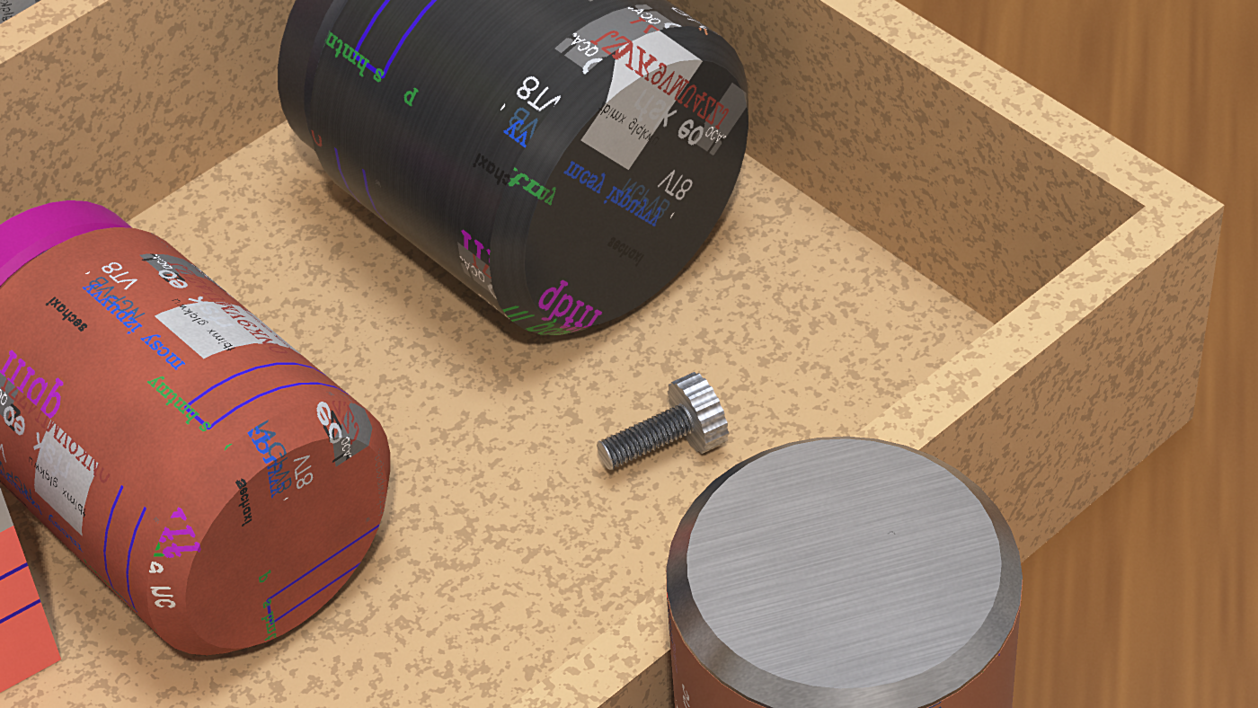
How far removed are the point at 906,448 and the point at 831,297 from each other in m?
0.191

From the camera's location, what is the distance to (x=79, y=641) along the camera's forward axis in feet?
2.149

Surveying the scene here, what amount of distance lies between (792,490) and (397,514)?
0.178 meters

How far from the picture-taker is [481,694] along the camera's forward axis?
0.639 m

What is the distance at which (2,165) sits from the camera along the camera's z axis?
70.5 cm

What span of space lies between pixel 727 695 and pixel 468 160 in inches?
7.88

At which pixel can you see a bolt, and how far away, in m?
(681,420), 0.675 m

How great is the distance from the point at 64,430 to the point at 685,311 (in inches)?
6.79

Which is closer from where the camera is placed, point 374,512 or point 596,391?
point 374,512

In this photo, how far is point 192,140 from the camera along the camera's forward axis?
750 millimetres

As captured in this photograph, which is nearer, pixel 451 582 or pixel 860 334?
pixel 451 582

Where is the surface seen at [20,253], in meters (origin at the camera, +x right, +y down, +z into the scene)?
(-0.143, -0.024, 0.649)

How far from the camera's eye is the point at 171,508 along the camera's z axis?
60.2cm

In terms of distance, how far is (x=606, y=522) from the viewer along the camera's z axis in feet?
2.200

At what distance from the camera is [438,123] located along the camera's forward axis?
66.5 cm

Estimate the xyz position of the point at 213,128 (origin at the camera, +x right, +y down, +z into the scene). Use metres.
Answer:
(-0.113, -0.061, 0.753)

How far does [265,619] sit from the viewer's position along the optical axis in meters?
0.637
